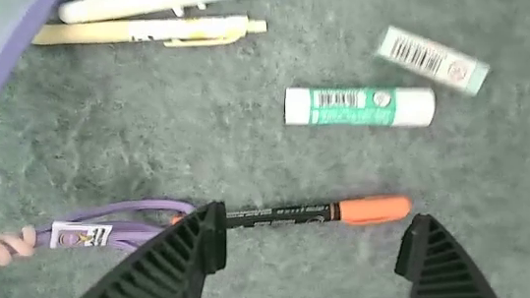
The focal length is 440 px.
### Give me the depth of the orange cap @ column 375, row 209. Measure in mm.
257 millimetres.

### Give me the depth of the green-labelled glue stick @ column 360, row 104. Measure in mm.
243 millimetres.

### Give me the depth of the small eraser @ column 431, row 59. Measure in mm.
244 millimetres.

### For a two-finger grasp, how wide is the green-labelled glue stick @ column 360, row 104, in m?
0.02 metres.

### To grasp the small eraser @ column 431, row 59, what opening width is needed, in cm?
2 centimetres.

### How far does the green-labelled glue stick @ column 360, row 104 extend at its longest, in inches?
3 inches.

